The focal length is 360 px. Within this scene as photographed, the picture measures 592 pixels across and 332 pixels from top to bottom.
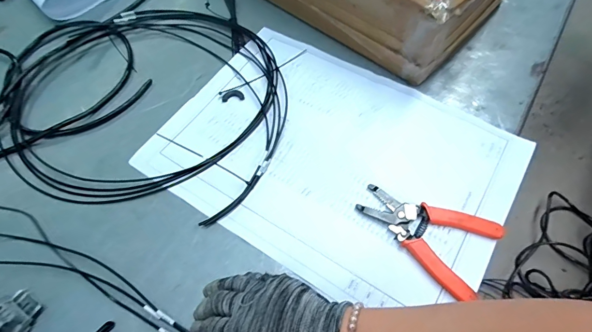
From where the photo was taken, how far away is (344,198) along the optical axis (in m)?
0.426

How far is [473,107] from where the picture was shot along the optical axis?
1.607ft

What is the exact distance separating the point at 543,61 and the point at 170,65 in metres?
0.549

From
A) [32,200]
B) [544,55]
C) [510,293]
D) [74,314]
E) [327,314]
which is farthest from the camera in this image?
[510,293]

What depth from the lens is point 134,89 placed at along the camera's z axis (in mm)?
533

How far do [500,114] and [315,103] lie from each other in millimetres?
246

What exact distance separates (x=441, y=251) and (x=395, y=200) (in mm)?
73

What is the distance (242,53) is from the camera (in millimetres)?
554

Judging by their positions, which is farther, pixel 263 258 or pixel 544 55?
pixel 544 55

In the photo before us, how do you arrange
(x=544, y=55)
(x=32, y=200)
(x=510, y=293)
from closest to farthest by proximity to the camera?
(x=32, y=200) < (x=544, y=55) < (x=510, y=293)

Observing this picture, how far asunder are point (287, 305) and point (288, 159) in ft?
0.659

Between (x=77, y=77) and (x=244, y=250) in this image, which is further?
(x=77, y=77)

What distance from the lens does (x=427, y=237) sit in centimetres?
39.9

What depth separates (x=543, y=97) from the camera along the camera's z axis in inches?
42.17

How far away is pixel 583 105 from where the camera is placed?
1.056 m

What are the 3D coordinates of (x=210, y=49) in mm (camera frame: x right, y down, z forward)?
(-133, -180, 564)

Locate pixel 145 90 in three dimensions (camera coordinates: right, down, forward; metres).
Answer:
(-0.218, -0.109, 0.531)

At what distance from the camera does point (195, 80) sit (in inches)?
21.20

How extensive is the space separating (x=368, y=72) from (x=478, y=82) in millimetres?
152

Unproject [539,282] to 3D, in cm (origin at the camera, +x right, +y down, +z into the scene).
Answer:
(52.6, 25.3, 79.0)

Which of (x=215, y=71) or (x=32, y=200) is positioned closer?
(x=32, y=200)

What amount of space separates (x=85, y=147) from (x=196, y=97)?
0.524 feet

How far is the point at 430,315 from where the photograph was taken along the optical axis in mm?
270
